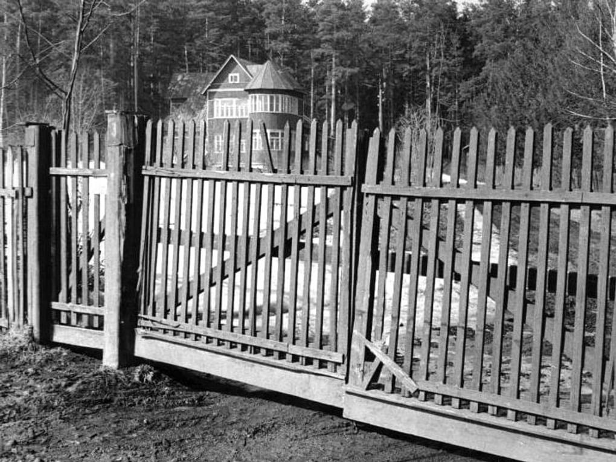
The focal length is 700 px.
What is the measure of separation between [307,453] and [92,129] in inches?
1428

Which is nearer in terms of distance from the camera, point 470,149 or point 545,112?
point 470,149

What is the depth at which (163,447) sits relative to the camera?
4.55 m

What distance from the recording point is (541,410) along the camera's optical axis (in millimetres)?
3900

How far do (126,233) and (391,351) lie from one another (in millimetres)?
2572

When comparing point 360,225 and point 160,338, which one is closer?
point 360,225

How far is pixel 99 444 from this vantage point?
179 inches

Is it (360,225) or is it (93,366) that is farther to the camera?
(93,366)

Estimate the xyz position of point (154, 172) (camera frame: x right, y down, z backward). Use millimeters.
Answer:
(-1257, -481, -5773)

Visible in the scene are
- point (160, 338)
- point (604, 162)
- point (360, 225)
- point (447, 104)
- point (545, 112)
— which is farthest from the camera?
point (447, 104)

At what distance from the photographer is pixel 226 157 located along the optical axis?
5.24 metres

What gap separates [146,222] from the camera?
5910 mm

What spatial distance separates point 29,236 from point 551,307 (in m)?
6.97

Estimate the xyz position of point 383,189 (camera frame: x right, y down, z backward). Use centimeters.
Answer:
(49, -26, -453)

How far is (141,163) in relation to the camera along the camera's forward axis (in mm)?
5910

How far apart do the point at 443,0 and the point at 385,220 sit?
75.4 metres

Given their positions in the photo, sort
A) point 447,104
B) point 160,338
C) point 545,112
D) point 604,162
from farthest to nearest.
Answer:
point 447,104 > point 545,112 > point 160,338 > point 604,162

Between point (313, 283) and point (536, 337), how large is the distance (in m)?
8.97

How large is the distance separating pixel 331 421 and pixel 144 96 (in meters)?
69.9

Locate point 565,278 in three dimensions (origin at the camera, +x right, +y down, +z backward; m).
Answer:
(1.41, 0.26, -3.84)

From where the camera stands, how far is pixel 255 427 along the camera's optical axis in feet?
16.2

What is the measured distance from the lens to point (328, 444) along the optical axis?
466 centimetres

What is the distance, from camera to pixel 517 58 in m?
44.5
